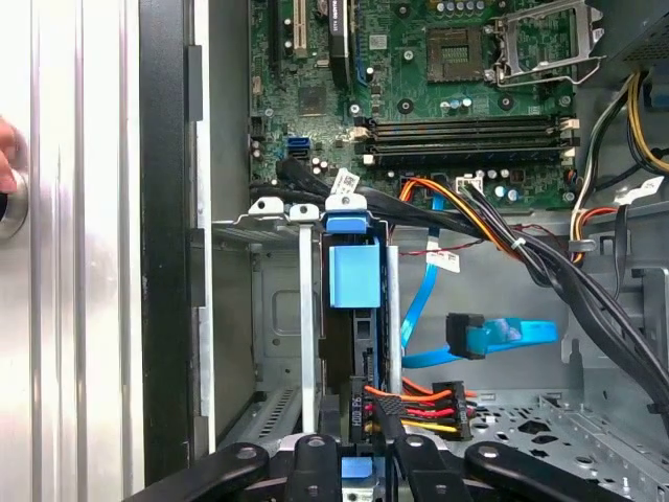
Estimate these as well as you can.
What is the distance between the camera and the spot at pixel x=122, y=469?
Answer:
Somewhere near 13.5 in.
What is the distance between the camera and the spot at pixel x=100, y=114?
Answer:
Somewhere near 13.7 in.
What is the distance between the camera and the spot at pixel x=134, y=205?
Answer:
Somewhere near 13.6 in.
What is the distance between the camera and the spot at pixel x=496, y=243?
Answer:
Somewhere near 10.1 in.
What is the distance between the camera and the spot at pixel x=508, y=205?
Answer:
Somewhere near 12.1 in.
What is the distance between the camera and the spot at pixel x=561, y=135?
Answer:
Somewhere near 11.7 in.
